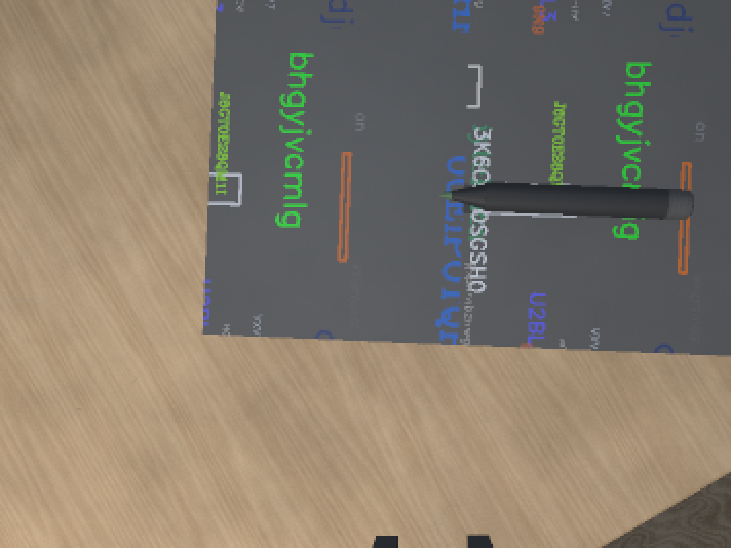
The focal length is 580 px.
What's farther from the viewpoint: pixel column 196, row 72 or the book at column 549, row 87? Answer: pixel column 196, row 72
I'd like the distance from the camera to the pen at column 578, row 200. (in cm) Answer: 19.3 cm
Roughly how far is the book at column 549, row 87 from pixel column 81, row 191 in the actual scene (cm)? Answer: 19.3 cm
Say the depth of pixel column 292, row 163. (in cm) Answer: 21.8 cm
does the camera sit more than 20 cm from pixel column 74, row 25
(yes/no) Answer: yes
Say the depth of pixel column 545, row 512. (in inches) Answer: 8.8 in
